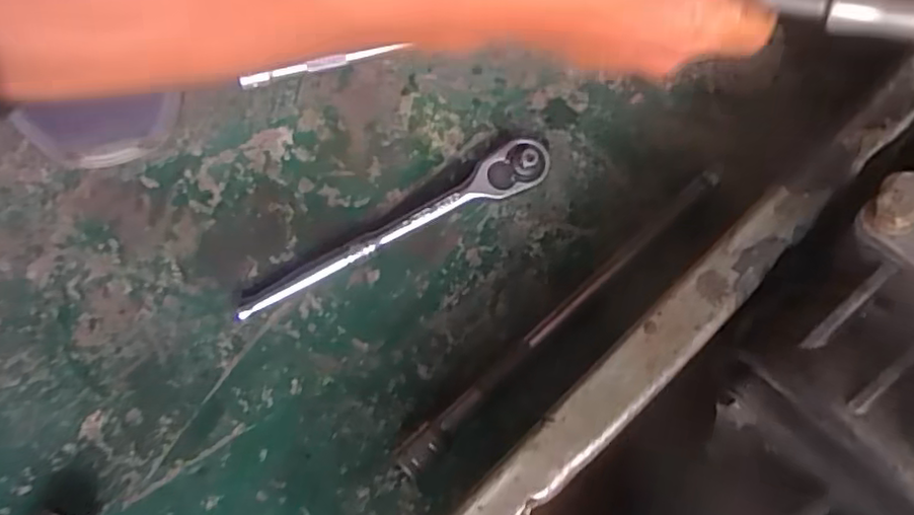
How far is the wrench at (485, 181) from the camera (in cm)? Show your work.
Edges: (238, 306), (548, 151)
Actual span across the view: about 19.5 cm
Span in pixels = sqrt((548 - 238)^2 + (306 - 151)^2) = 347 px
Focal length: about 680 px
Distance = focal length * actual span / span in pixels = 680 * 19.5 / 347 = 38.2 cm
